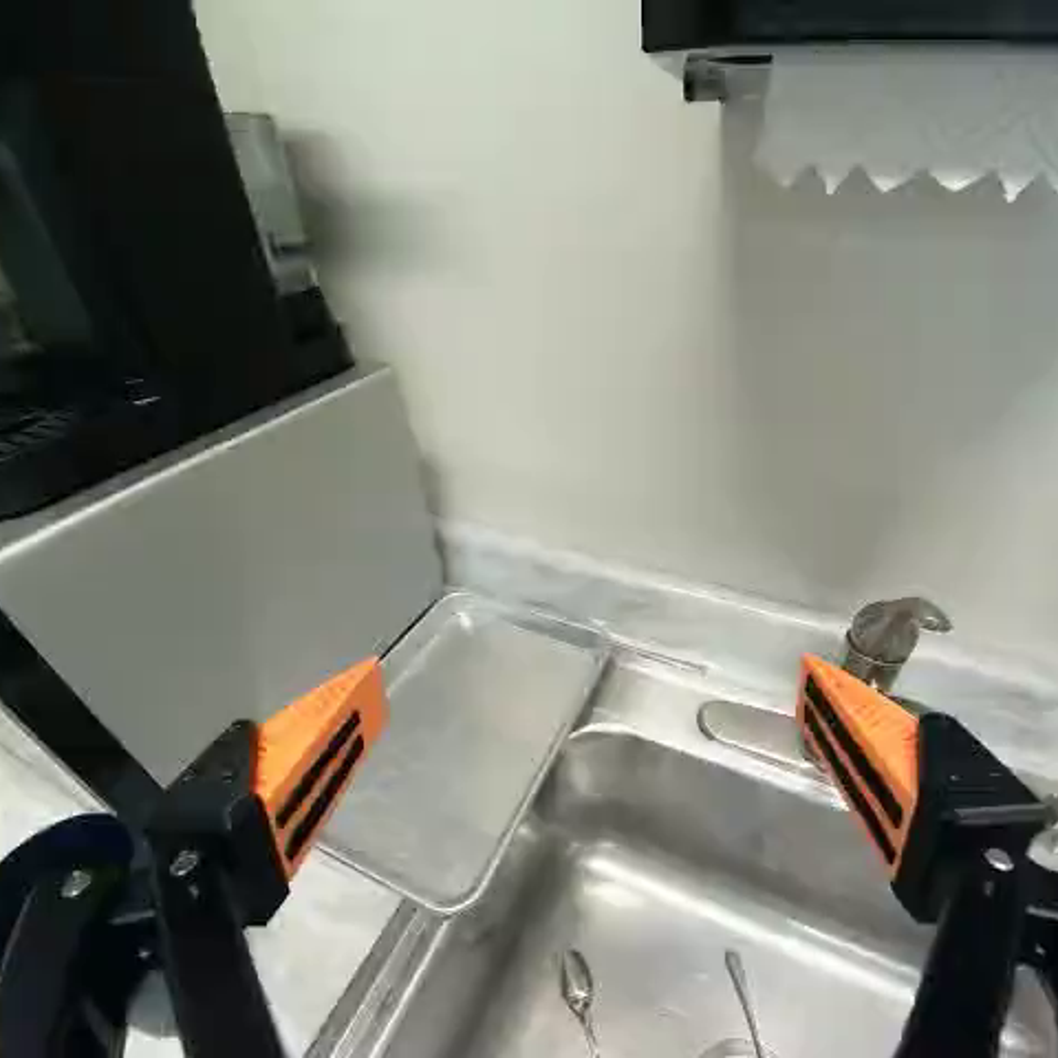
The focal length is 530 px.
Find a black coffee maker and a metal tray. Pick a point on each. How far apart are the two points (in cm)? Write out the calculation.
Black coffee maker: at (73, 307), depth ≈ 32.3 cm
Metal tray: at (490, 682), depth ≈ 60.5 cm
Offset across the image ≈ 37.1 cm
Depth offset = 60.5 − 32.3 = 28.2 cm
Straight-line distance = √(offset across the image² + depth offset²) = √(37.1² + 28.2²) = 46.6 cm
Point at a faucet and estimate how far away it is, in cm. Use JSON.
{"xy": [882, 638], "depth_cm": 41.4}
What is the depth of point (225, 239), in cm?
36.7
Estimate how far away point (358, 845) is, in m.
0.460
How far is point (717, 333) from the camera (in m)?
0.449
